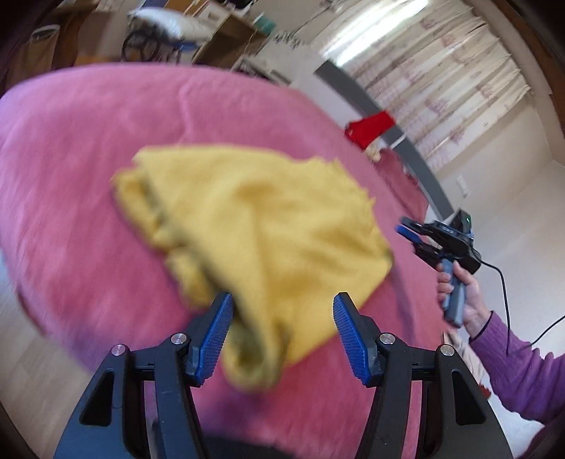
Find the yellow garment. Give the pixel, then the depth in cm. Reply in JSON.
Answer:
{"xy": [254, 226], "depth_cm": 19.3}

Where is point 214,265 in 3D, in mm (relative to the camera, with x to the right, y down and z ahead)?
(-46, 17, 144)

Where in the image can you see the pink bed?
(70,169)

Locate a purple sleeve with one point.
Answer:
(519, 374)

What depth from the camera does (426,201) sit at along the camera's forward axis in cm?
157.2

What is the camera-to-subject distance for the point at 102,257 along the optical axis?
115 millimetres

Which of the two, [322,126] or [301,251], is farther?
[322,126]

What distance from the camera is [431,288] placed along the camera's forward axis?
2.031 feet

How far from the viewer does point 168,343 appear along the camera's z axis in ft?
0.227

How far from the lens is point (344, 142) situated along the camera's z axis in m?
1.047

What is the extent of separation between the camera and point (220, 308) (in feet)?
0.319

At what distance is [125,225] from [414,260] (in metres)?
0.743

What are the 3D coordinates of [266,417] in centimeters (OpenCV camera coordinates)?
(-1.1, 13.9, 12.9)

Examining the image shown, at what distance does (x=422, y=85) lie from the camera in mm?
1185

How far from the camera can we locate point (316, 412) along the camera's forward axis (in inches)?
6.03

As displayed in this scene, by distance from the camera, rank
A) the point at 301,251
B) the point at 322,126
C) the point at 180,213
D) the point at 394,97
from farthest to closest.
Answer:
the point at 394,97
the point at 322,126
the point at 301,251
the point at 180,213

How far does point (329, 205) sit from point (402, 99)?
178.0 cm

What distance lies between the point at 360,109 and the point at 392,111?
28.8cm

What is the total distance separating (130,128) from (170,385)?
0.830 feet

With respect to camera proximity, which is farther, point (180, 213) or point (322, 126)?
point (322, 126)
